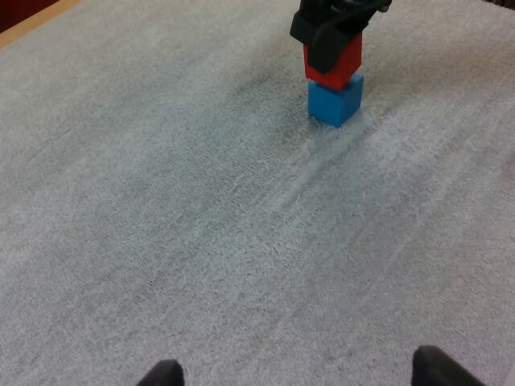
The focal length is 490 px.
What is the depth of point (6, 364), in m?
0.351
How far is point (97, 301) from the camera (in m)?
0.375
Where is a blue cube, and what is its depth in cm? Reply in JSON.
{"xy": [331, 106], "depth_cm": 45.7}
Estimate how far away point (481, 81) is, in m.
0.494
